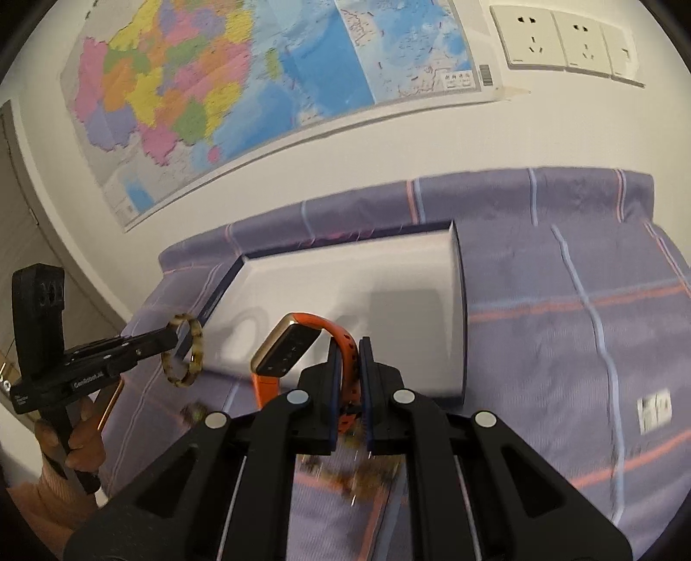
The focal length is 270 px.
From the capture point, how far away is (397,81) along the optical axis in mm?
252

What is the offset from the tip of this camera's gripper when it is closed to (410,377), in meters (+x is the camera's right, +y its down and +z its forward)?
(0.047, 0.040, 0.062)

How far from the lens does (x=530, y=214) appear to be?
29.1 centimetres

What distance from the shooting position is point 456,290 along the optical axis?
0.232 meters

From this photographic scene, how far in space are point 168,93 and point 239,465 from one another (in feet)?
1.717

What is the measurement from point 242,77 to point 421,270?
1.166ft

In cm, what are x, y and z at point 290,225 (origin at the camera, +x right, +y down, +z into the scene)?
(-9.4, -8.6, 41.9)

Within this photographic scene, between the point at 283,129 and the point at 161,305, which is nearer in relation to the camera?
the point at 283,129

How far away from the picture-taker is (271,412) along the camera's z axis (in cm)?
7.0

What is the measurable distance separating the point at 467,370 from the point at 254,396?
19.1 cm

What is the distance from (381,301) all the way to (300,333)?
0.144 meters

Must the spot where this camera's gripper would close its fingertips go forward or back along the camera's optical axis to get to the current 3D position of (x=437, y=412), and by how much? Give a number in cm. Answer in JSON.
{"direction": "back", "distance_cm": 6.0}

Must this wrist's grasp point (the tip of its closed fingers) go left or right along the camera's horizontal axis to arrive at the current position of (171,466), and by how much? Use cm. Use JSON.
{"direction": "left", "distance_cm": 4.6}

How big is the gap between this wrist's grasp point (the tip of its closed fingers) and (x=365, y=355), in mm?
23

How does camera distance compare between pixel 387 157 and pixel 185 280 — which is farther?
pixel 185 280

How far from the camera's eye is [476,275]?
0.785 feet

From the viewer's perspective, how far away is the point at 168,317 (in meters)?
0.383

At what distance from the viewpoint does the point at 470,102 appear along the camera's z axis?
24.6cm

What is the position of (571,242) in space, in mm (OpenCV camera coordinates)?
(242, -39, 210)

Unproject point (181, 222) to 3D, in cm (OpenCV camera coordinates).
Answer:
(-38.6, -12.8, 51.9)

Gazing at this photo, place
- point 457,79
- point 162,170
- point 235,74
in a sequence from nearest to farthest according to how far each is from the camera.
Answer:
point 457,79
point 235,74
point 162,170

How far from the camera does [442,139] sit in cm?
29.2

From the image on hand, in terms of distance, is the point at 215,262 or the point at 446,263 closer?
the point at 446,263

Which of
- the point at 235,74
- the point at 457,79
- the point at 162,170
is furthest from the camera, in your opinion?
the point at 162,170

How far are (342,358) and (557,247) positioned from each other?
25.5 centimetres

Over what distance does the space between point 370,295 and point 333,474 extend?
172 millimetres

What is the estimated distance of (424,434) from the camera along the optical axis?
60 mm
